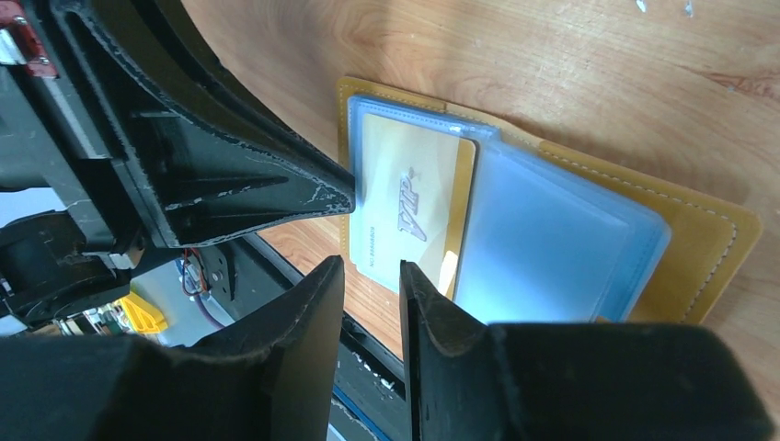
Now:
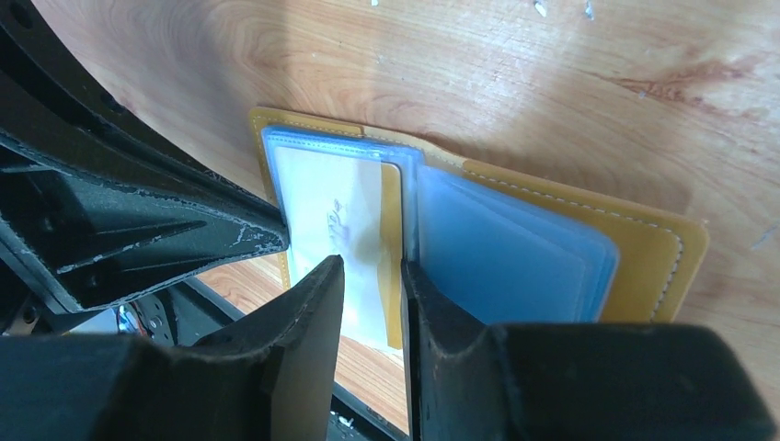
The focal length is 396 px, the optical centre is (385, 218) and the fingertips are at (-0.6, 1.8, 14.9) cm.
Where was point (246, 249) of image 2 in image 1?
[317, 207]
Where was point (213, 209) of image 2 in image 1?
[297, 167]
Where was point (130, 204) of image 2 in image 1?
[228, 155]
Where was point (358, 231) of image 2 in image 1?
[427, 197]
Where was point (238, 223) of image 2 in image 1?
[315, 182]
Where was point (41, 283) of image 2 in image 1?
[152, 217]
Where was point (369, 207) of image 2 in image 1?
[441, 177]
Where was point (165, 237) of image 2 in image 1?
[252, 188]
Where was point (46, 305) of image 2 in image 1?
[151, 237]
